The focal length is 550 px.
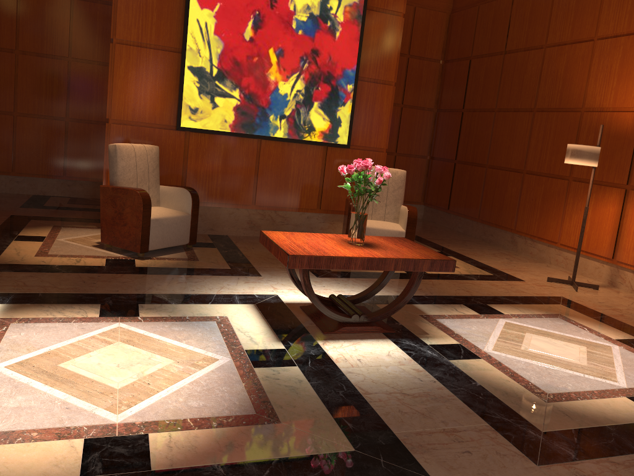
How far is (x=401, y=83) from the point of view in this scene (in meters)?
9.00

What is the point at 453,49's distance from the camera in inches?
351

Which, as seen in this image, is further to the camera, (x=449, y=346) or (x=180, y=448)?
(x=449, y=346)

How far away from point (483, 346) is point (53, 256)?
349 centimetres

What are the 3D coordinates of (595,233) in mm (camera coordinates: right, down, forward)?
(3088, 198, 6073)

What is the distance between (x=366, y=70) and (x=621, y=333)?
12.6 feet

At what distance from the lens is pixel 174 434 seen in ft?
7.26

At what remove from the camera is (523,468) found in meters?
2.25

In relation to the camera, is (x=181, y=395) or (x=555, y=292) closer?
(x=181, y=395)

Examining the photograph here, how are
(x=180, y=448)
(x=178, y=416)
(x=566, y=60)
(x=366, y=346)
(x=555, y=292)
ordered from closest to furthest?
(x=180, y=448) → (x=178, y=416) → (x=366, y=346) → (x=555, y=292) → (x=566, y=60)

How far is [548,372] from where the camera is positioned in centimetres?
330

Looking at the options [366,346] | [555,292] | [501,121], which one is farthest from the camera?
[501,121]

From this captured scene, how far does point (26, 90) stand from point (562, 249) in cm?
713

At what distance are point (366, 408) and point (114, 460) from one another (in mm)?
1146

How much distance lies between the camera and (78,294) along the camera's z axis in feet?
12.2

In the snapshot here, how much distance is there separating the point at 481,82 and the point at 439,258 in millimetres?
5345

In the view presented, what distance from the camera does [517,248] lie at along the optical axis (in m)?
7.32

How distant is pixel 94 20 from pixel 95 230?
3.29 m

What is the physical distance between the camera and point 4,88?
7167 mm

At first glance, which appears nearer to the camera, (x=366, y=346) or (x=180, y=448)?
(x=180, y=448)

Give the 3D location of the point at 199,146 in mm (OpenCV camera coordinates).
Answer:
(-1277, -755, 5970)

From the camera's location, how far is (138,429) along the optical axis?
222 centimetres

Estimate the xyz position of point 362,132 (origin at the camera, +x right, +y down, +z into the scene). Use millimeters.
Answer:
(545, -994, 6571)
